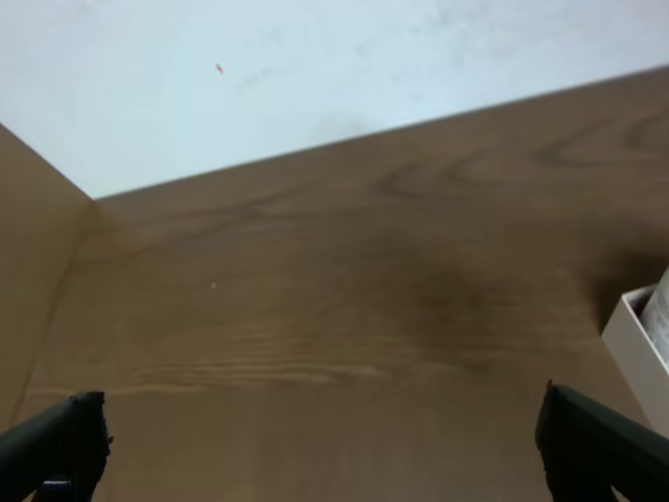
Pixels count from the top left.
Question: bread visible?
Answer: no

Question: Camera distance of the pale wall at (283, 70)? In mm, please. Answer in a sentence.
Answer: Its depth is about 571 millimetres.

